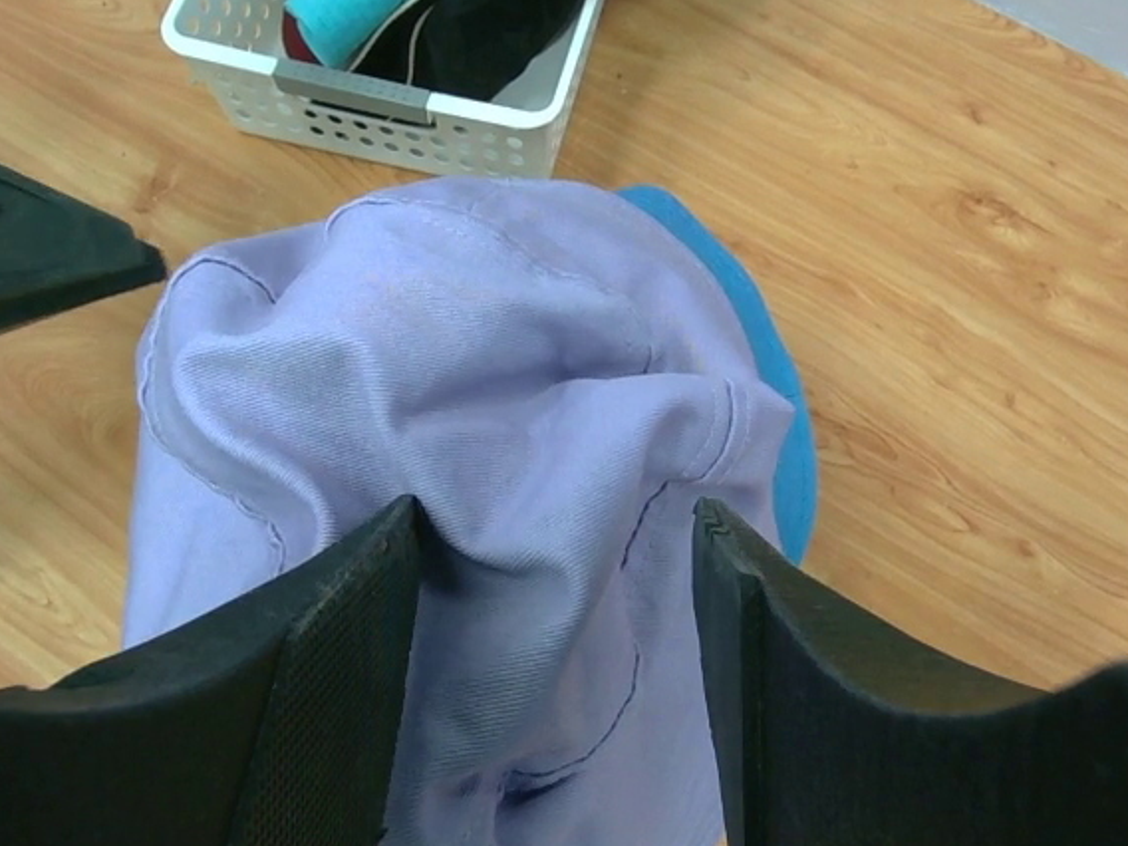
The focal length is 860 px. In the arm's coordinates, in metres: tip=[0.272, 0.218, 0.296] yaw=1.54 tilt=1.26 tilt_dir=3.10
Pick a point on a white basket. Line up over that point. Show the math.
White basket: at (300, 104)
Going straight down, the gripper lands at: (559, 520)
Offset right in the image ≈ -0.141 m
Offset up in the image ≈ 0.287 m
Image right, in the arm's axes = (cos(yaw), sin(yaw)) = (cos(1.54), sin(1.54)) = (0.031, 1.000)
Image up, in the arm's axes = (-sin(yaw), cos(yaw)) = (-1.000, 0.031)
Move = offset right · image right + offset up · image up = -0.141 · (0.031, 1.000) + 0.287 · (-1.000, 0.031) = (-0.291, -0.132) m
Goal = tip + move = (0.272, 0.218) + (-0.291, -0.132) = (-0.019, 0.086) m
Length of the move = √((-0.291)² + (-0.132)²) = 0.320 m
Already lined up (within 0.02 m)? 0.320 ≥ 0.02, so no
